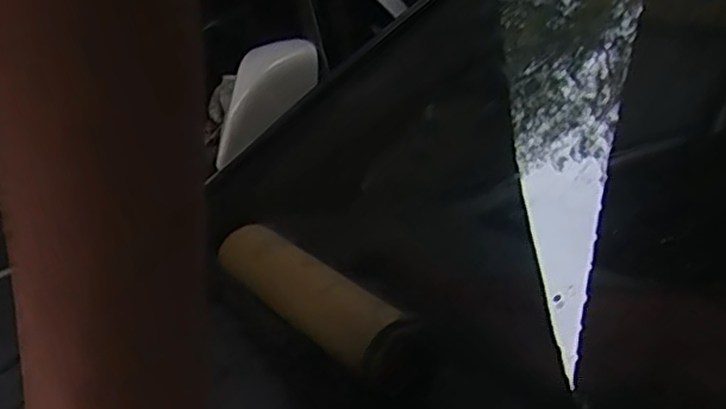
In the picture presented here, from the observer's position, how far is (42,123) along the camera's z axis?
0.25 m

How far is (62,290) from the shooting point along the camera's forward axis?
0.796ft

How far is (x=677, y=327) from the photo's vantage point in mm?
586

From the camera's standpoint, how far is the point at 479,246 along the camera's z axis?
2.143 feet

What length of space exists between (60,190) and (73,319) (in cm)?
4.4

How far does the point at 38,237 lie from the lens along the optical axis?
24.6 centimetres

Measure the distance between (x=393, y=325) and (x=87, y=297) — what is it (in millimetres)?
128

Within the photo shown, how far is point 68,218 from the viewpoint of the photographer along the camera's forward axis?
0.25 meters

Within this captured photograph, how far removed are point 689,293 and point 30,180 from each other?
46.4cm

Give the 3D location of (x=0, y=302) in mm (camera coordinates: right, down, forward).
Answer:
(-233, 63, 472)

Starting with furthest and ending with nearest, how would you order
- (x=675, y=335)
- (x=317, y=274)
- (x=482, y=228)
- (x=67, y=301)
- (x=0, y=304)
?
(x=482, y=228) → (x=675, y=335) → (x=0, y=304) → (x=317, y=274) → (x=67, y=301)

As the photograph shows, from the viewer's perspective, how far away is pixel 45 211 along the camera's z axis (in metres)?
0.25

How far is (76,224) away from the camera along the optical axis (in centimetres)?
24.9

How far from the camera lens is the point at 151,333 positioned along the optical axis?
0.25 m

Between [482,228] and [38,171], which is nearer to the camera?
[38,171]

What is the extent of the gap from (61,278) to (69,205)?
2.5 cm

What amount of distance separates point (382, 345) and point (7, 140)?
0.17 metres

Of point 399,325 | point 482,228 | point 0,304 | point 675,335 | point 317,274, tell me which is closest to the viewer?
point 399,325

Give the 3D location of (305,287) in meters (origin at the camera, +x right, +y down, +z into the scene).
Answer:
(-0.029, 0.041, 0.368)

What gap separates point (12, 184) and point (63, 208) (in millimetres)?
18

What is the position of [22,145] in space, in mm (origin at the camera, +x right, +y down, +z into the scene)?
(-115, -20, 247)

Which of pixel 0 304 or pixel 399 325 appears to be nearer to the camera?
pixel 399 325

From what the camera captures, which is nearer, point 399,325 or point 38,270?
point 38,270
